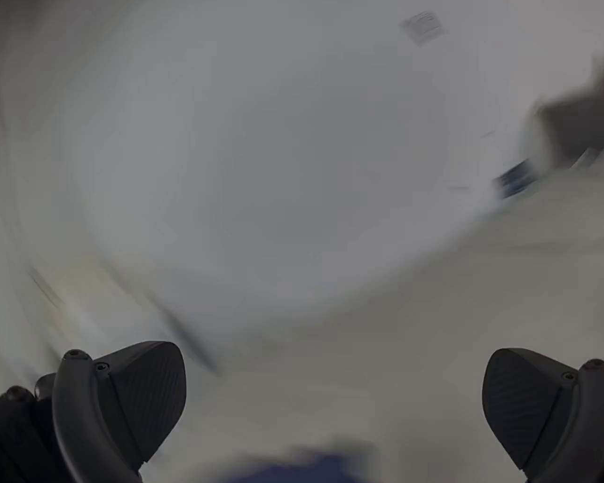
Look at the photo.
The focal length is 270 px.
What distance is the spot at (199, 114) from the camera at?
1.2 m
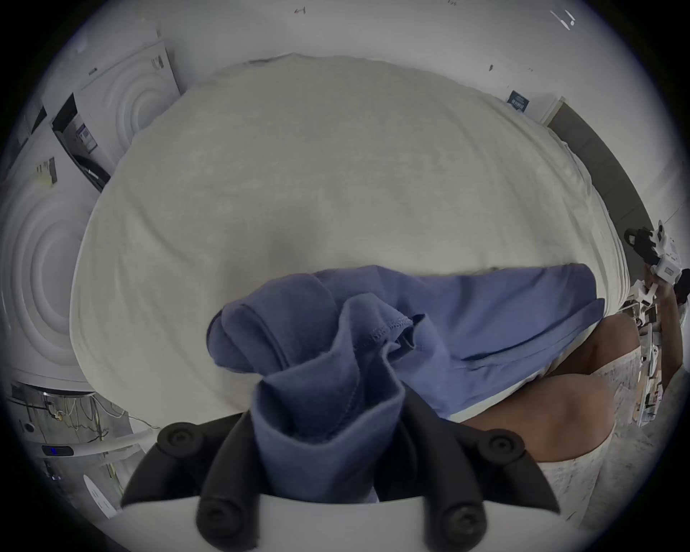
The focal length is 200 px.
What distance is the spot at (197, 303) from the camera at?
0.2 m
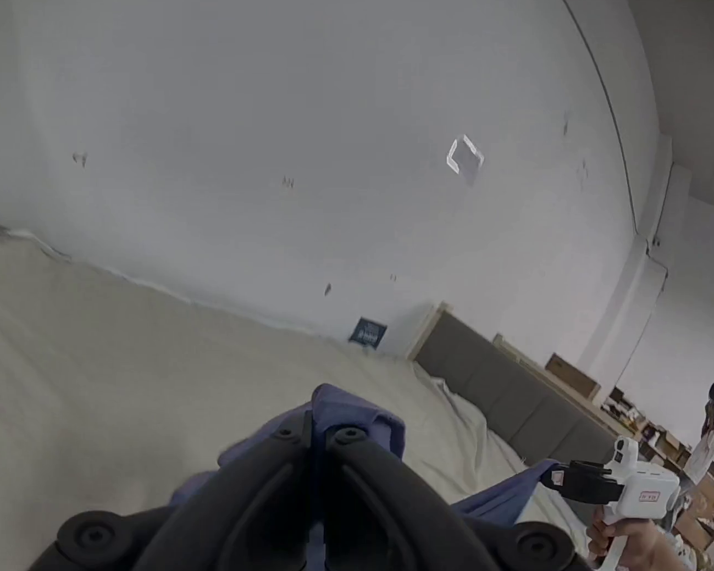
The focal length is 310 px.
What distance is the spot at (515, 284) from the camera at?
1.9 m
